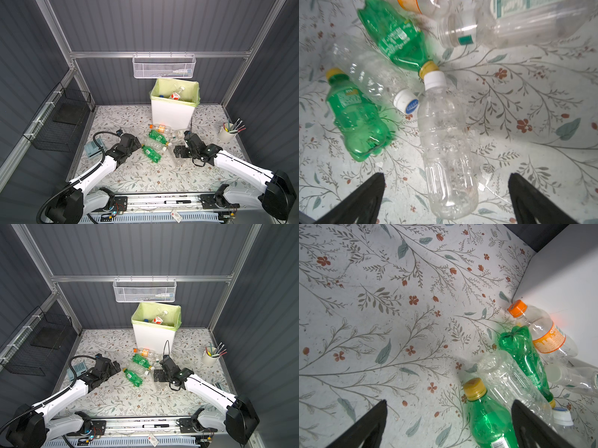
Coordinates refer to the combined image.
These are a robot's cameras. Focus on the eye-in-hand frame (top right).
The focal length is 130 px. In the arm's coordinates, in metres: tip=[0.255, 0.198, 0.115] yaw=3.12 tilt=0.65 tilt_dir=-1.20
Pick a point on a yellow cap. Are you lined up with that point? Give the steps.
Yellow cap: pixel (429, 68)
Going straight down, the gripper lands at: (458, 162)
Error right in the image ≈ -0.045 m
Error up in the image ≈ 0.114 m
Image right, in the arm's axes = (cos(yaw), sin(yaw)) = (cos(3.12), sin(3.12)) = (-1.000, 0.022)
Image up, in the arm's axes = (-sin(yaw), cos(yaw)) = (-0.022, -1.000)
Move = error right × image right + error up × image up = -0.045 × (-1.000, 0.022) + 0.114 × (-0.022, -1.000) = (0.042, -0.115) m
Target = tip + move = (0.255, 0.198) + (0.042, -0.115) = (0.297, 0.083) m
Length of the move = √(0.042² + (-0.115)²) = 0.122 m
Lined up (within 0.02 m)? 0.122 ≥ 0.02, so no
